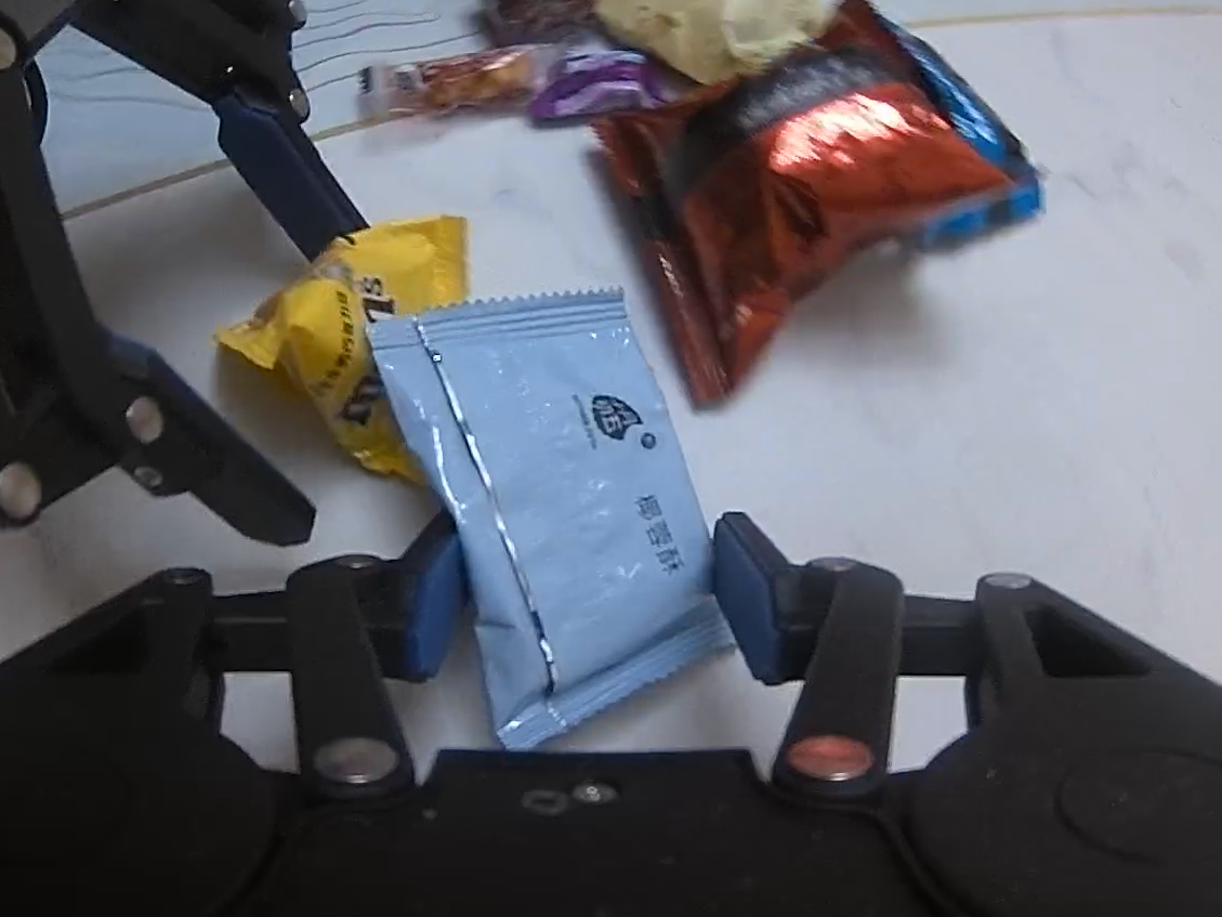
Looking at this picture, how long is the flat pale-blue foil snack packet at column 550, row 468?

About 7.5 centimetres

What's the distance to the flat pale-blue foil snack packet at column 550, row 468 from the camera position?

About 13.8 centimetres

